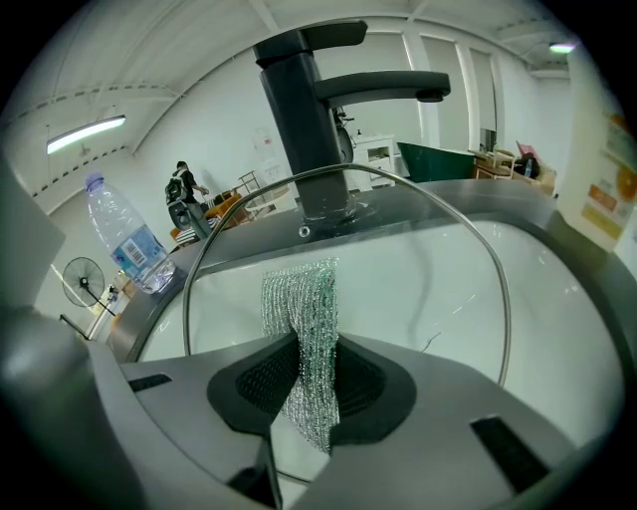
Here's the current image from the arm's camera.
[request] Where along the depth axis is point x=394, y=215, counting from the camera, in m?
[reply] around 0.132 m
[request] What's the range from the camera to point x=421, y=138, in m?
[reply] around 1.736 m
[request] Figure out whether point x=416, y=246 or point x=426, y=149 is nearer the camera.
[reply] point x=416, y=246
